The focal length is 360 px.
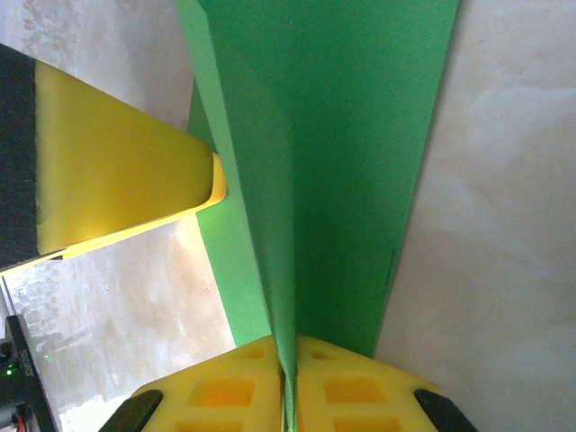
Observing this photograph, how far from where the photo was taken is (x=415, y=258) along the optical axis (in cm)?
7.6

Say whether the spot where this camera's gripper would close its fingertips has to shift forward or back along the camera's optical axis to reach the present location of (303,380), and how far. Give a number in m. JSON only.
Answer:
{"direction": "back", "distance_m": 0.026}

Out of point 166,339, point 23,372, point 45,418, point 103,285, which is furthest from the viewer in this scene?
point 23,372

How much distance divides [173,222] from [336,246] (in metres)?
0.086

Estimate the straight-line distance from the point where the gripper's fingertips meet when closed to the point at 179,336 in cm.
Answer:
7.4

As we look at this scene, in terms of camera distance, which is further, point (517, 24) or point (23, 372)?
point (23, 372)

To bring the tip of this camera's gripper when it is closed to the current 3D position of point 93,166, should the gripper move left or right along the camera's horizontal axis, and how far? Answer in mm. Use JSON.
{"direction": "left", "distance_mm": 40}

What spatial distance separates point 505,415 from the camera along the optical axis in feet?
0.213

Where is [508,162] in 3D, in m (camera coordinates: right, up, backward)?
(0.040, 0.010, -0.063)

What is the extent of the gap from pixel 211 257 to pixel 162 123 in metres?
0.058

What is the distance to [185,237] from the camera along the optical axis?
0.143m

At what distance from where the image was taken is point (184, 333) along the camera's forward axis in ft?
0.481

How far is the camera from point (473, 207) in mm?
68

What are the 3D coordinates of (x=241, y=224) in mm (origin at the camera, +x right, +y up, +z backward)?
(-15, -1, -112)

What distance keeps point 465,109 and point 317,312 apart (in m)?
0.059

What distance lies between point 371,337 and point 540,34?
2.68 inches

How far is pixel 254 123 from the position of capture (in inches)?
3.73

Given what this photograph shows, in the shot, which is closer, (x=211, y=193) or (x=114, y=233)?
(x=114, y=233)

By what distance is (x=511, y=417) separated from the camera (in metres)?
0.064

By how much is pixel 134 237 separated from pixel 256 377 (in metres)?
0.133

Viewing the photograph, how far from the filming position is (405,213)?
0.077m

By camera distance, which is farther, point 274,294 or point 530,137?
point 274,294

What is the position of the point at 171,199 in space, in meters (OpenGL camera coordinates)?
(-0.028, 0.005, -0.086)

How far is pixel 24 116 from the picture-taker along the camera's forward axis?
65 mm

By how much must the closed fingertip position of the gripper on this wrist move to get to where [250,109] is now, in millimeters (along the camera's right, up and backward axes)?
(-11, 65, -3)

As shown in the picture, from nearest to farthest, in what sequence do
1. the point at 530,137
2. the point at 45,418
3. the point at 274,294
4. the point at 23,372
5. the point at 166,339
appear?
1. the point at 530,137
2. the point at 274,294
3. the point at 166,339
4. the point at 45,418
5. the point at 23,372

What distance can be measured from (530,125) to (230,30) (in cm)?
8.2
